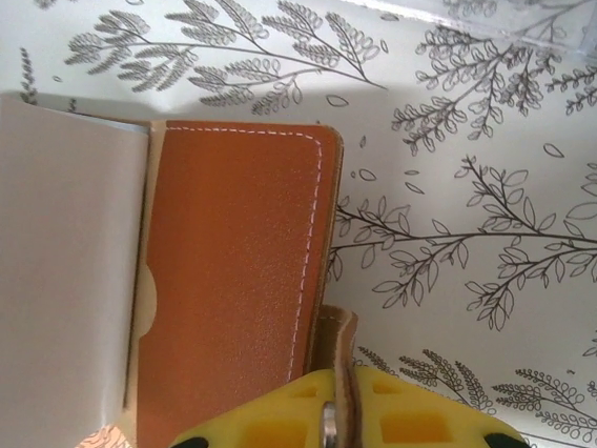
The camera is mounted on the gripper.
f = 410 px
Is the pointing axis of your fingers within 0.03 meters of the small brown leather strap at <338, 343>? Yes
